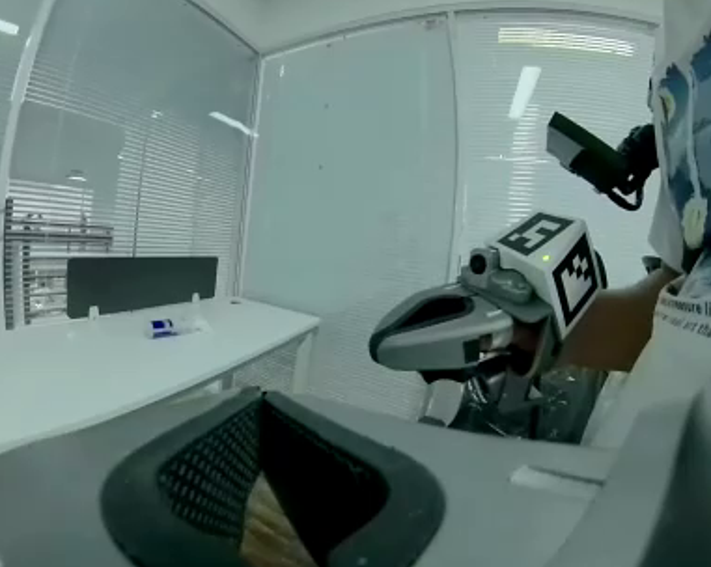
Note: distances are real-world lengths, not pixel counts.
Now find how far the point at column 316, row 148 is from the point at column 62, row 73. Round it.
Approx. 124 cm.
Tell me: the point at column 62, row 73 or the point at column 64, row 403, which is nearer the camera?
The point at column 64, row 403.
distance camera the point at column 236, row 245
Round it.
Approx. 158 cm.
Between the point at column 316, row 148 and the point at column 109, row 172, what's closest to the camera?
The point at column 109, row 172.
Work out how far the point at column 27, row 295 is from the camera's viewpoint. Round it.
Approx. 53 cm.
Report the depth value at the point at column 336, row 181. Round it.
Approx. 141 cm.
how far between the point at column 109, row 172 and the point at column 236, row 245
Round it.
Approx. 88 cm.
